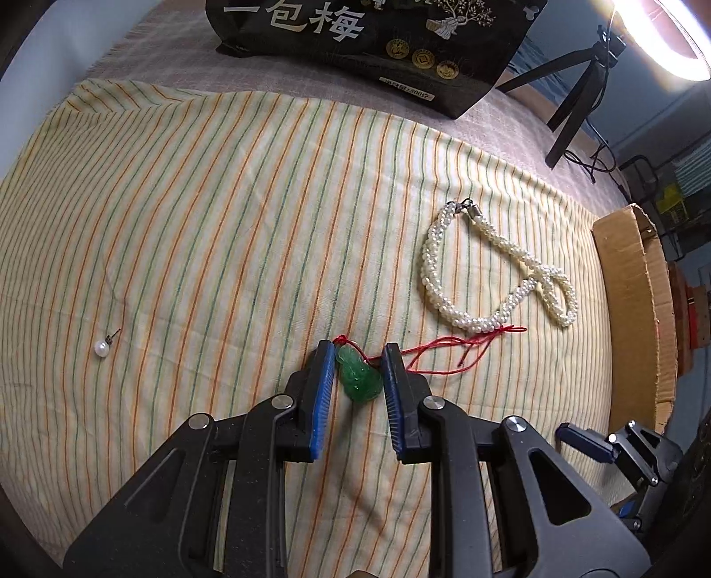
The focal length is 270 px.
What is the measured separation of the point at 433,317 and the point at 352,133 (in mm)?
119

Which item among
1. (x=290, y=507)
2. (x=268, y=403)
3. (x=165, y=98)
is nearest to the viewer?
(x=268, y=403)

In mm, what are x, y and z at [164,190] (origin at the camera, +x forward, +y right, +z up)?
(111, -100, 47)

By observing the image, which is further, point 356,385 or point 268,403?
point 356,385

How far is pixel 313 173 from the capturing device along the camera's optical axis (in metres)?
0.138

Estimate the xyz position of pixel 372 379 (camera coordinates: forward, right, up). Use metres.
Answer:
(0.121, 0.008, -0.046)

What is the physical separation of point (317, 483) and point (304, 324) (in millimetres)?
77

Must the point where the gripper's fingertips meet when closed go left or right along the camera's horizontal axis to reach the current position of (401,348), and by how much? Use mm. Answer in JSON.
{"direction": "right", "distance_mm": 22}

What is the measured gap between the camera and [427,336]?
13.4cm

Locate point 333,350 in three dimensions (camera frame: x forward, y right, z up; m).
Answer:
(0.115, -0.010, -0.030)

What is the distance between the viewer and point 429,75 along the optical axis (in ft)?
0.521

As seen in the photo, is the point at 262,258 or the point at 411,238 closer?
the point at 262,258

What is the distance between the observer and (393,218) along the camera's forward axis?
0.145m

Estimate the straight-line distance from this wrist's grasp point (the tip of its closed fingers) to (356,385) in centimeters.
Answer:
1.8

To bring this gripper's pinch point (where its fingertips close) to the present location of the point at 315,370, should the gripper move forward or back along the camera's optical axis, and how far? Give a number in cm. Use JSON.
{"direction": "back", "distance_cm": 3.8}

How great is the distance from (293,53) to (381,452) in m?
0.272

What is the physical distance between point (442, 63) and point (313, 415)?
0.224 metres

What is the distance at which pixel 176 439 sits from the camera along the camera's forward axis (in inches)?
2.00

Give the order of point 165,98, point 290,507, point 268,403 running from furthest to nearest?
point 165,98 → point 290,507 → point 268,403

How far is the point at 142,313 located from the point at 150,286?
13 mm

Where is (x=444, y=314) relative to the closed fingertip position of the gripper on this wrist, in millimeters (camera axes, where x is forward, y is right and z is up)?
(6, 46, 17)

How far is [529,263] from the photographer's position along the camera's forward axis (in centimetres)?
16.2

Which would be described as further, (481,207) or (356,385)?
(481,207)

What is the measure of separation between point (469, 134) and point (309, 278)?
186 millimetres

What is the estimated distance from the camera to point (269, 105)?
139mm

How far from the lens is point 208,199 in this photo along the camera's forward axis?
11.8 cm

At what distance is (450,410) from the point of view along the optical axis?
74 mm
